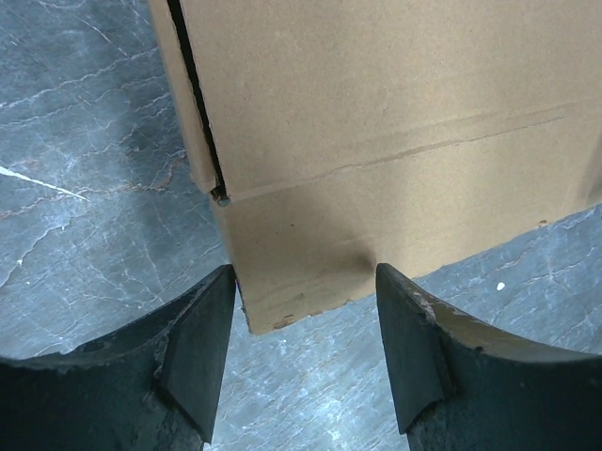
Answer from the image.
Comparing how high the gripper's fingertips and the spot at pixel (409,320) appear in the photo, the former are higher.
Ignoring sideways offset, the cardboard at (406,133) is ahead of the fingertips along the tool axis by 3.0 cm.
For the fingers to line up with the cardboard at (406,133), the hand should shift 3.9 cm to the right.
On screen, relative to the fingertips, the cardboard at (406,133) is higher.
